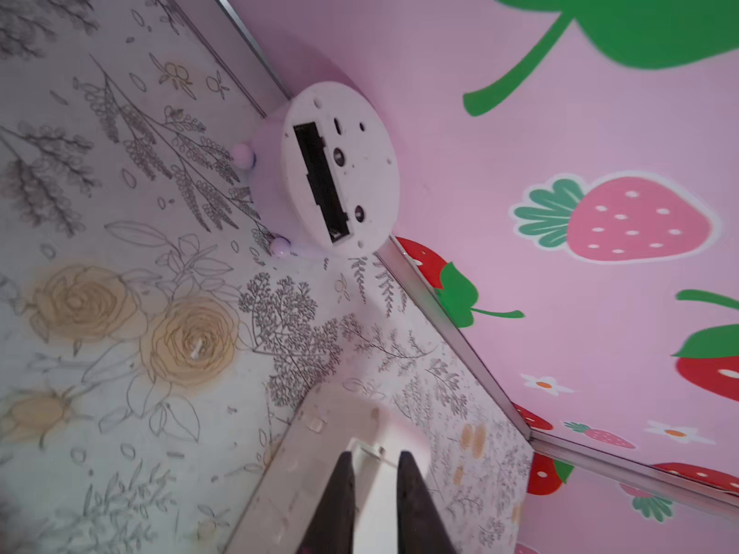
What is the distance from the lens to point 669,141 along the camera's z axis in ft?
0.436

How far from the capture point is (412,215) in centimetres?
23.6

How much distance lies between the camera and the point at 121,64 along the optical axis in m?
0.130

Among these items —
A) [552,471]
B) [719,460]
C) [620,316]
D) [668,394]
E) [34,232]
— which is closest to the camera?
[34,232]

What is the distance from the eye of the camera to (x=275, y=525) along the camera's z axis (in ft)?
0.474

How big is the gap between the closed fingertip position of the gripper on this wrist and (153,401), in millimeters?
105

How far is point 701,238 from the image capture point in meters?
0.163

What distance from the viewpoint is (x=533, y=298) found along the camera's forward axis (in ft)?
0.855

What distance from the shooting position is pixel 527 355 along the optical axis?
13.32 inches

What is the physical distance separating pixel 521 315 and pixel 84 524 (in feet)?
1.000

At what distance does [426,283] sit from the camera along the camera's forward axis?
0.295m

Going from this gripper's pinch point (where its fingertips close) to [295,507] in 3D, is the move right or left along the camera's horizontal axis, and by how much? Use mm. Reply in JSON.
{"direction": "left", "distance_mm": 38}

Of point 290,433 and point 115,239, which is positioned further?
point 290,433

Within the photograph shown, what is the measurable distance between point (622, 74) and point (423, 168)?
0.103 meters

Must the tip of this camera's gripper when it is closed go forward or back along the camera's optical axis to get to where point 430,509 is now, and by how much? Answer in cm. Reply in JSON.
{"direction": "back", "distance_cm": 2.6}

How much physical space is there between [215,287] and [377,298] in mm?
118

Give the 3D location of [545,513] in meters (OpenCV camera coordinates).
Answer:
(0.306, 0.385, 0.514)

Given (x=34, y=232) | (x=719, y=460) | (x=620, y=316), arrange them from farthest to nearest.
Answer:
(x=719, y=460) → (x=620, y=316) → (x=34, y=232)

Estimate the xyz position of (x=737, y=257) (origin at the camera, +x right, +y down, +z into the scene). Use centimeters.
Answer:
(20.0, -1.0, 16.2)

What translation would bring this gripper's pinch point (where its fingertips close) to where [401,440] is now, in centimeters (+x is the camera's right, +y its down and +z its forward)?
(1.3, 2.3, 5.8)

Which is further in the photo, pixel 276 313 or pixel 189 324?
pixel 276 313

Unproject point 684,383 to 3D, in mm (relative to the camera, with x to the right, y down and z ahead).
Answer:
(286, 91, 268)

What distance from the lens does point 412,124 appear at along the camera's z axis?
179 millimetres

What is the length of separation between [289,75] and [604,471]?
69.3cm

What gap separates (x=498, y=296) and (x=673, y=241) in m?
0.123

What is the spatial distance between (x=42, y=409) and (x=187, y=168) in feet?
0.335

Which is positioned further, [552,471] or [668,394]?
[552,471]
